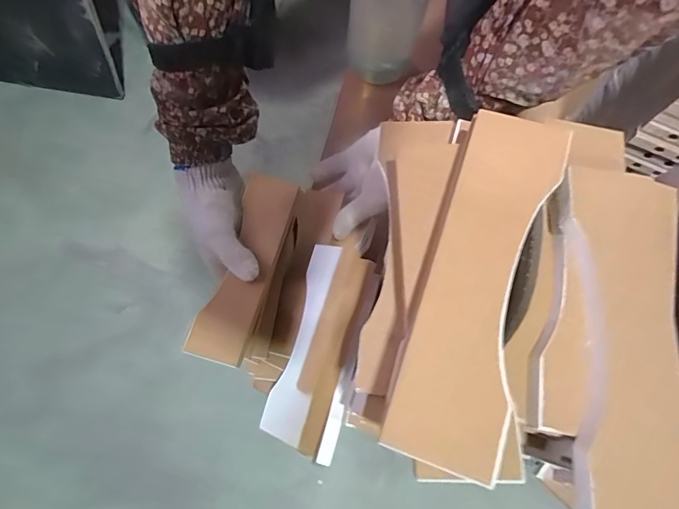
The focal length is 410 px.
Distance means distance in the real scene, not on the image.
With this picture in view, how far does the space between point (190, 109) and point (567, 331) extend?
1.101ft

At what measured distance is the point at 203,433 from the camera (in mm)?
569

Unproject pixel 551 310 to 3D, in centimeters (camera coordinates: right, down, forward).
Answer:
(12.5, 3.3, 25.0)

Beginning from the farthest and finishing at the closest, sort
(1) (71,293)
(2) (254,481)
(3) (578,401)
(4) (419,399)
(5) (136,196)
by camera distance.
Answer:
(5) (136,196), (1) (71,293), (2) (254,481), (3) (578,401), (4) (419,399)

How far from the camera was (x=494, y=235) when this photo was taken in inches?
8.82

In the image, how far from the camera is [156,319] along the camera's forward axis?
2.074 feet

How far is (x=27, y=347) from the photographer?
0.593 meters

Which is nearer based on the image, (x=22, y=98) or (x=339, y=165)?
(x=339, y=165)

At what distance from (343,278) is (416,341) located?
21.0cm

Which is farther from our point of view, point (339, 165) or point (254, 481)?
point (254, 481)

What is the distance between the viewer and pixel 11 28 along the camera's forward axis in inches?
24.50

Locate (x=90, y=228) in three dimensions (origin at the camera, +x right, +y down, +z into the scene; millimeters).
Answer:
(-408, -42, 666)

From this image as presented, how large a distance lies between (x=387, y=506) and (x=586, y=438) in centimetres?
44.0

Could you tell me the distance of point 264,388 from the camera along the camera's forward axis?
46.4 cm

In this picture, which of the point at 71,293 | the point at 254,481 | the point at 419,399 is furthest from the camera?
the point at 71,293

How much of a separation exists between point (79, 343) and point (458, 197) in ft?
1.984

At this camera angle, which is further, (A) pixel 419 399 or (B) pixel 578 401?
(B) pixel 578 401

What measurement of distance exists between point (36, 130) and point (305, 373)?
0.700m

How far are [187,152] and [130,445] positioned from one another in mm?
428

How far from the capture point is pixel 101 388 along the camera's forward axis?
587 millimetres

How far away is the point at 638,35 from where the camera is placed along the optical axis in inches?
9.73

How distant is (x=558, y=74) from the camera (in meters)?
0.285

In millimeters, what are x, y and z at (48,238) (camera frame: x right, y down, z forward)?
(-465, -26, 648)
